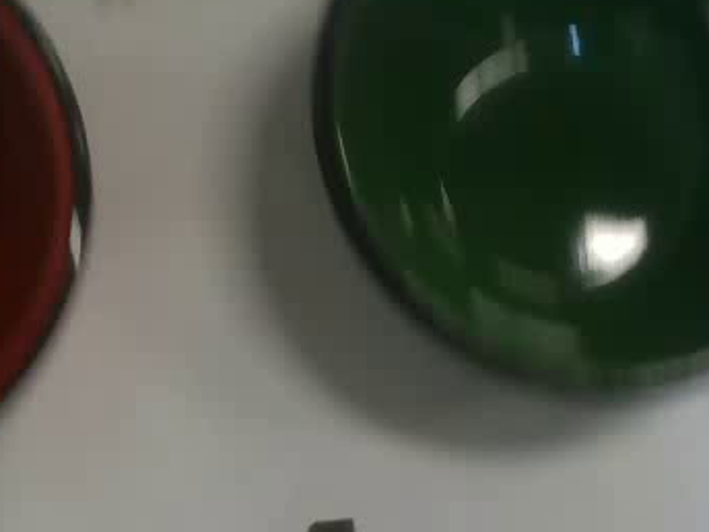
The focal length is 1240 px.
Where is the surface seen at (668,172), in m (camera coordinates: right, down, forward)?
(0.093, -0.028, 0.368)

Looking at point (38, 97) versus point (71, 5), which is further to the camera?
point (71, 5)

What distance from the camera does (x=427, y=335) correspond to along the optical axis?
1.217ft

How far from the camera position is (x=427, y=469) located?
361 millimetres

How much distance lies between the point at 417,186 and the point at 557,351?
0.073 metres

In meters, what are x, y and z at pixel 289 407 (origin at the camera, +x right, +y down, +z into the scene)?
(-0.019, 0.041, 0.364)

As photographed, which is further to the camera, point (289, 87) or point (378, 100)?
point (289, 87)

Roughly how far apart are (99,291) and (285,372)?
0.195 ft

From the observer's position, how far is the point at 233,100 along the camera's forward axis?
1.285 feet

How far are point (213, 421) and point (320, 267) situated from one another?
0.185 ft

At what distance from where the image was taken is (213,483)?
35.7 centimetres

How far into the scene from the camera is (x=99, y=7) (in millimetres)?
397

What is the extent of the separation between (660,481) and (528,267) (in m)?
0.075

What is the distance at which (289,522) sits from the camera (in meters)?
0.355

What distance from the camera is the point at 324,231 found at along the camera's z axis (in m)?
0.380

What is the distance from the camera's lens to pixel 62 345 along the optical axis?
365 mm

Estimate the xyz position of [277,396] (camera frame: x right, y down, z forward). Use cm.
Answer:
(-2.3, 3.9, 36.5)

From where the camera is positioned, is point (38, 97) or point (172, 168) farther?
point (172, 168)

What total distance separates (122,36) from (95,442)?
12.7 centimetres

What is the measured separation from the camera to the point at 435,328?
309mm

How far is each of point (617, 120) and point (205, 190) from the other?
0.413 ft
